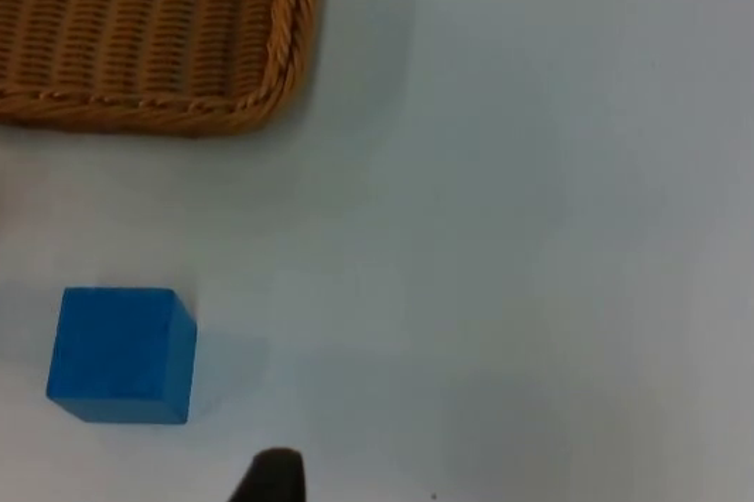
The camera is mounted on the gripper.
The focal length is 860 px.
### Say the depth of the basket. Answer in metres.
0.475

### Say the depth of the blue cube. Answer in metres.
0.365

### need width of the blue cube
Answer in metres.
0.065

